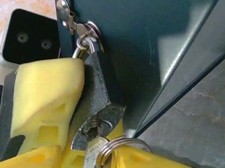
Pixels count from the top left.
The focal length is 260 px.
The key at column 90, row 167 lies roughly 0.4 cm from the fingertips.
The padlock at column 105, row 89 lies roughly 2.5 cm from the fingertips.
